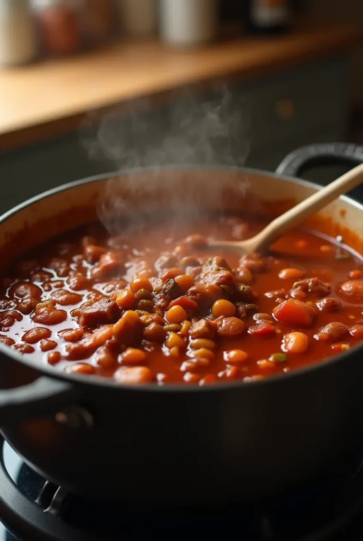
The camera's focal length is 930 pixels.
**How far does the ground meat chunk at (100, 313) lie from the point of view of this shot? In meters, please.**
about 0.552 m

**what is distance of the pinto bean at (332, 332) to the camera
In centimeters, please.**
about 54.8 cm

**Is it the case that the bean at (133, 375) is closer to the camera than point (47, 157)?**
yes

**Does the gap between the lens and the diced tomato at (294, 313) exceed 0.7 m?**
no

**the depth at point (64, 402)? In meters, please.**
about 0.430 m

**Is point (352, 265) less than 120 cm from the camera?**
yes

